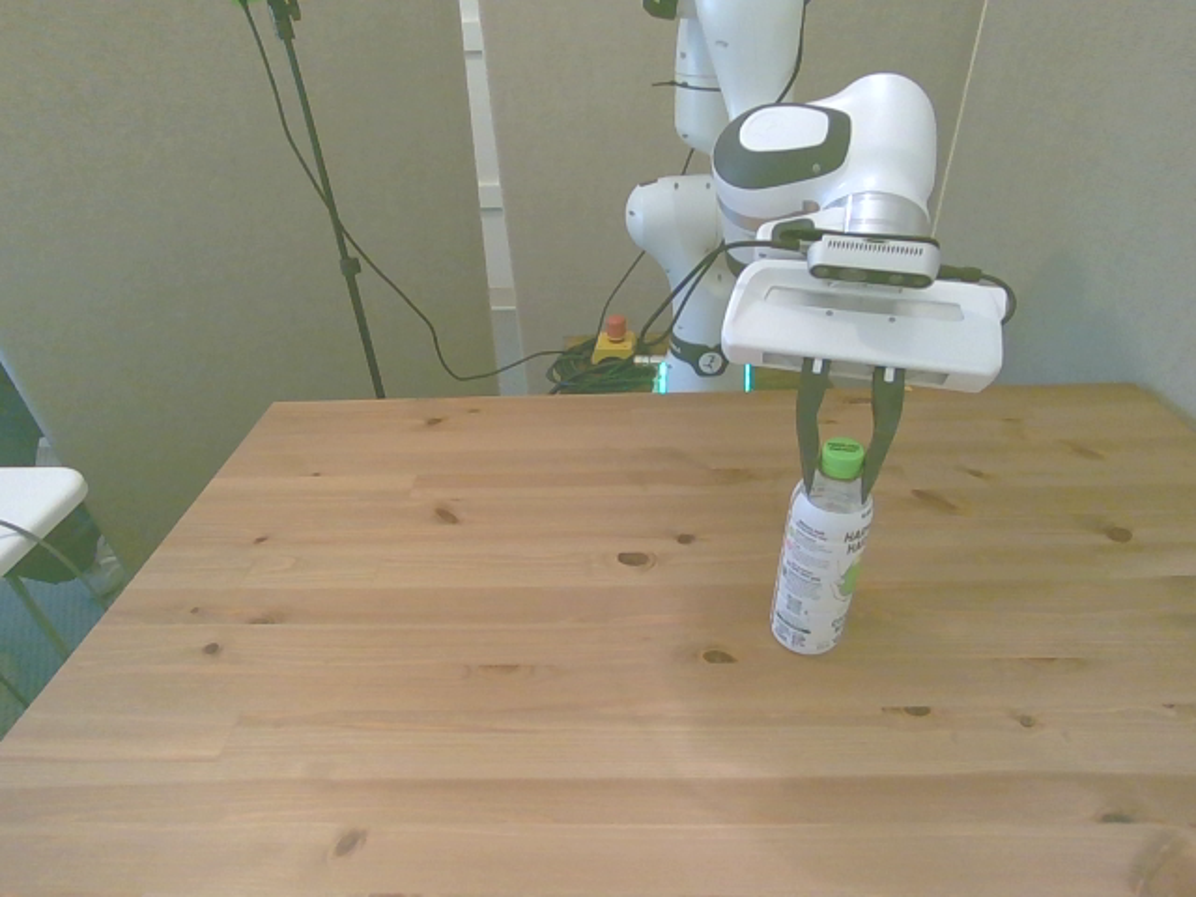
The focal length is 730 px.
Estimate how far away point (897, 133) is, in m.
0.556
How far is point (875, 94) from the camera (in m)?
0.576
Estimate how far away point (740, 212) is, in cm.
60.8
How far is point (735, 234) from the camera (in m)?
0.644
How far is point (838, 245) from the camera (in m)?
0.541
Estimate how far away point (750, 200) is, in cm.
59.1
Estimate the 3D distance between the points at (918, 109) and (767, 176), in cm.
12.6
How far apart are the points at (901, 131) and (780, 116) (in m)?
0.092
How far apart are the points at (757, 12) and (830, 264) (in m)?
0.285
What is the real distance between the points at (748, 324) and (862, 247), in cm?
9.6
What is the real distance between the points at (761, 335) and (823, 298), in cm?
5.6
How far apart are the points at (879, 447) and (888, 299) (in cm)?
11.5
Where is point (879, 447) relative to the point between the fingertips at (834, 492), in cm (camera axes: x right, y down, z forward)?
2.9, -3.2, -0.7
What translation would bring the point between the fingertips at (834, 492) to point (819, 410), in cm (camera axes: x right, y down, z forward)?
-0.7, -5.9, 1.0
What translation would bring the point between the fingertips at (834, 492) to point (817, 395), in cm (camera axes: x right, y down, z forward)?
-0.8, -7.0, 1.4
